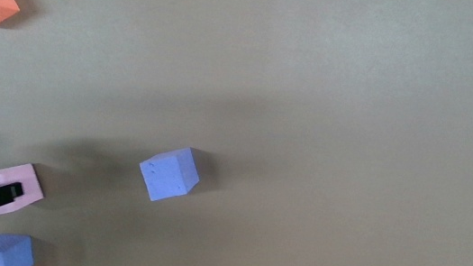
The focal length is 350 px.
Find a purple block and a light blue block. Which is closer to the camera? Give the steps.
Purple block: at (8, 251), depth ≈ 58.3 cm
Light blue block: at (170, 174), depth ≈ 51.2 cm
Compare the depths: 51.2 < 58.3
Closer to the camera: light blue block
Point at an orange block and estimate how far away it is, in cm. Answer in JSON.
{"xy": [0, 4], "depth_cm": 50.0}
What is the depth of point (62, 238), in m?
0.631
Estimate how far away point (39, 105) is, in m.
0.577
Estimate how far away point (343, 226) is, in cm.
57.6
